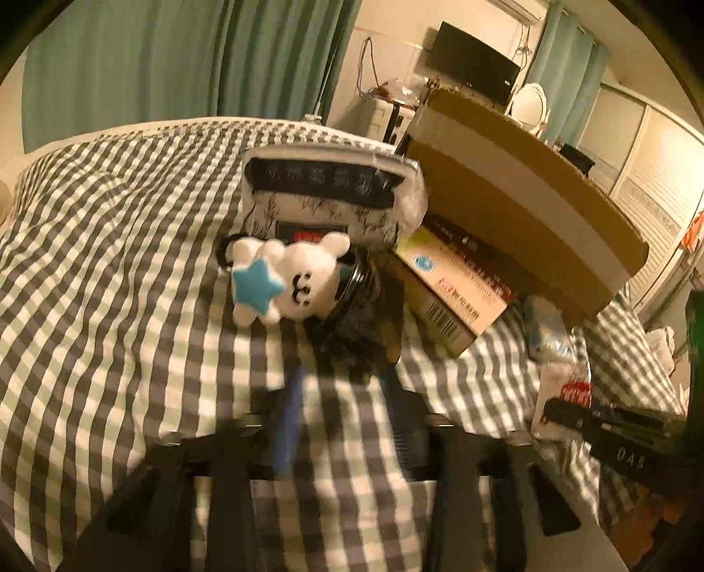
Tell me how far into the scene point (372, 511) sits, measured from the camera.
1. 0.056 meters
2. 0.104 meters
2.
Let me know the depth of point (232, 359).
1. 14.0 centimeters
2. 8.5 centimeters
1.
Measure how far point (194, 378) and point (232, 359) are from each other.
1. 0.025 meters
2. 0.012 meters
1.
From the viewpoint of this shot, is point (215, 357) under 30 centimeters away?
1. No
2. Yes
2.
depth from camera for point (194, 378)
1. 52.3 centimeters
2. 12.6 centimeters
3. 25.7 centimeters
2.
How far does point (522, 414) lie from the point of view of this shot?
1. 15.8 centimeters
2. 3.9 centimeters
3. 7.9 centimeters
1.
